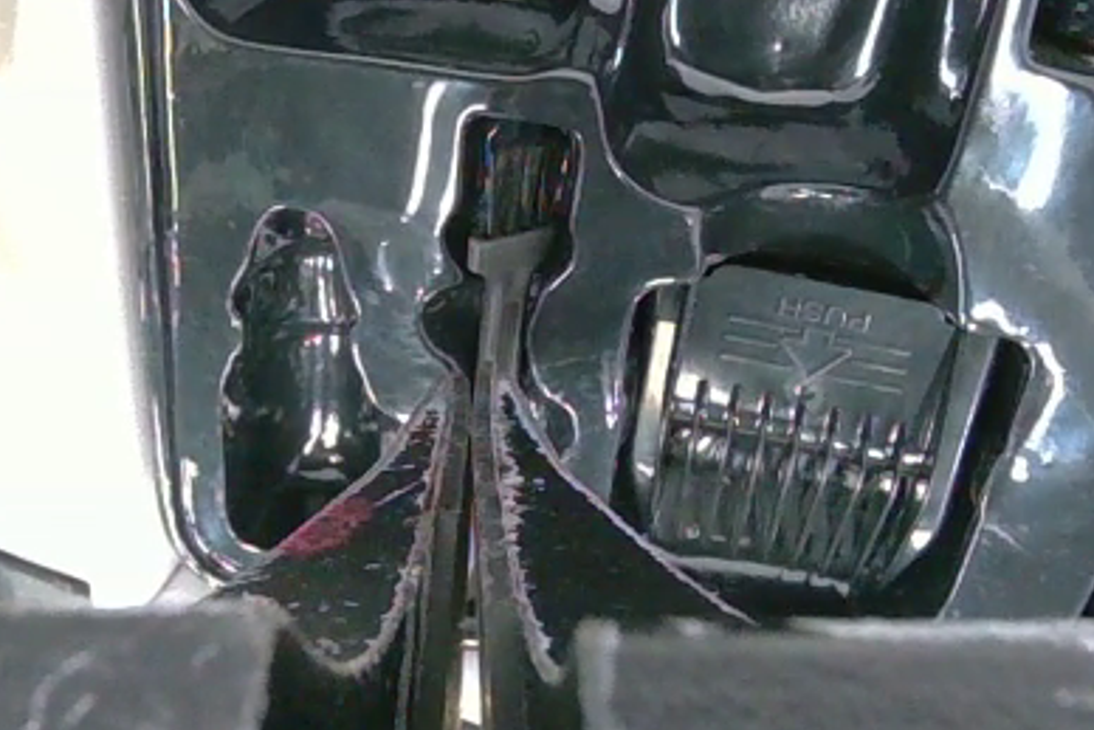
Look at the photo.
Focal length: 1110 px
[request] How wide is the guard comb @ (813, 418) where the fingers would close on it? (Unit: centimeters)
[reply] Close to 4.5 cm.
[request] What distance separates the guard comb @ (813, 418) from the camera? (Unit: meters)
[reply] It's roughly 0.160 m from the lens.
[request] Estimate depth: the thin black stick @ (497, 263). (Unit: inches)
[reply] About 5.9 in from the camera.
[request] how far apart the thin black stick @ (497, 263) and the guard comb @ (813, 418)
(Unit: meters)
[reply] Somewhere around 0.052 m.
